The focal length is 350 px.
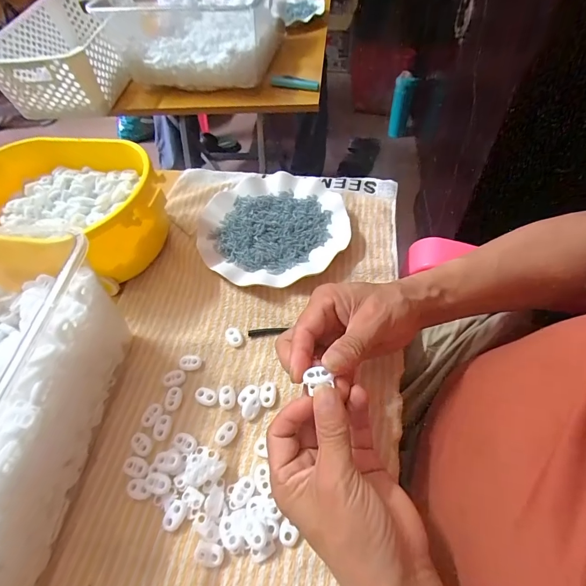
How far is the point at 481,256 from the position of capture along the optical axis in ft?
1.10

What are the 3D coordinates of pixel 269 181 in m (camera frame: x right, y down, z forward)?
(-0.032, -0.153, 0.486)

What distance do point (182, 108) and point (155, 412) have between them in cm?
59.6

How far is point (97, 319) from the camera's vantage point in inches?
12.05

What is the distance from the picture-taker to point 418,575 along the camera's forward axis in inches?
8.16

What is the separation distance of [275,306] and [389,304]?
0.14m

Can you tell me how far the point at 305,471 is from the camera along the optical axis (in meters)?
0.24

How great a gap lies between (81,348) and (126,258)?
14.4cm

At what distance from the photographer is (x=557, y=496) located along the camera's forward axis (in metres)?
0.20

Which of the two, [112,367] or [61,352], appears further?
[112,367]

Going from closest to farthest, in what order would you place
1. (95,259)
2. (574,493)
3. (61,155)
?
(574,493)
(95,259)
(61,155)

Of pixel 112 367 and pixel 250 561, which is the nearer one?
pixel 250 561

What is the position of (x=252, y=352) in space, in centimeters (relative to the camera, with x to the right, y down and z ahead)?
(-4.2, 6.2, 36.5)

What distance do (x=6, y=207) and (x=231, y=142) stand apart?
1.16m

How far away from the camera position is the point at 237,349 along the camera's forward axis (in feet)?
1.21

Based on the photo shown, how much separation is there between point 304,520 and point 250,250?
28.3 centimetres

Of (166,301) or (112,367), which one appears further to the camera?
(166,301)

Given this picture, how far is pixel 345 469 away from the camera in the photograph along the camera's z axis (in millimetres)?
216

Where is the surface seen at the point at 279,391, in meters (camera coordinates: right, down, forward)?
(-0.013, 0.094, 0.337)

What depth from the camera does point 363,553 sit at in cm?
20.1

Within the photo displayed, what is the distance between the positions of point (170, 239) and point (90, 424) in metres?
0.24

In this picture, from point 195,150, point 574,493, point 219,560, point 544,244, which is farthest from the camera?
point 195,150

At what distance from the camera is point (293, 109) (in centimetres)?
67.1
